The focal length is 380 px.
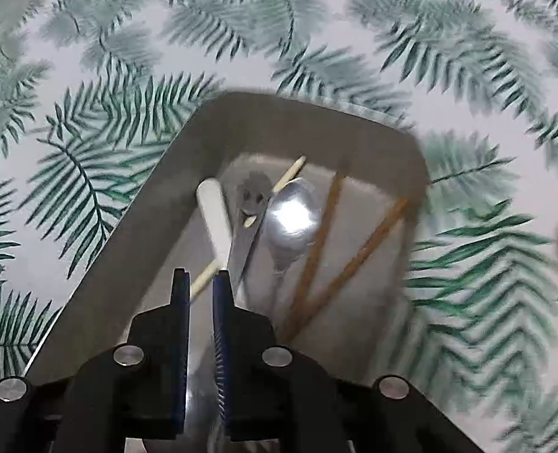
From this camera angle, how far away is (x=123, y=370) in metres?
0.072

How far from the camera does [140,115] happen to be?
0.868ft

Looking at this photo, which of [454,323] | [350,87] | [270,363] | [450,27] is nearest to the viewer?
[270,363]

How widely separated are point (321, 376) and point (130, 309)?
13.5 cm

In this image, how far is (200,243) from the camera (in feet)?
0.680

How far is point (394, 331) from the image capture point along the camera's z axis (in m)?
0.181

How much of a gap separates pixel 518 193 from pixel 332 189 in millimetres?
129

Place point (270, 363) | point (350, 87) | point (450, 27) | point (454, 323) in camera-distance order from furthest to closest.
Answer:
point (450, 27), point (350, 87), point (454, 323), point (270, 363)

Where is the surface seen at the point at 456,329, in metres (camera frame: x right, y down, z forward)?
(0.095, 0.054, 0.177)

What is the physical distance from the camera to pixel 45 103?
28.7 cm

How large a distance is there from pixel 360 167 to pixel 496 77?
17.4cm

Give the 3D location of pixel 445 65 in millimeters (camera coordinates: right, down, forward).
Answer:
(144, -126, 270)

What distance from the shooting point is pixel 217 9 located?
332 millimetres

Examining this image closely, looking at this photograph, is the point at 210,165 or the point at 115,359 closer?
the point at 115,359

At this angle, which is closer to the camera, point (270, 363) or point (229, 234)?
point (270, 363)

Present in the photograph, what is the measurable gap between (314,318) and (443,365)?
7.3cm

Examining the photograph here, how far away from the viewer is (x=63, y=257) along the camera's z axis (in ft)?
0.688

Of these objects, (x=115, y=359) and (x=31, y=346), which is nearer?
(x=115, y=359)

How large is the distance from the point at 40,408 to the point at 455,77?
0.318m

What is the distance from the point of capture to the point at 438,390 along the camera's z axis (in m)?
0.164

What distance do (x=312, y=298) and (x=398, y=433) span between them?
126 mm

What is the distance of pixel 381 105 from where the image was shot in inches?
9.89

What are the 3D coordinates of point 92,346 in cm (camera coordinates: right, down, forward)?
(-8.7, 6.0, 16.0)
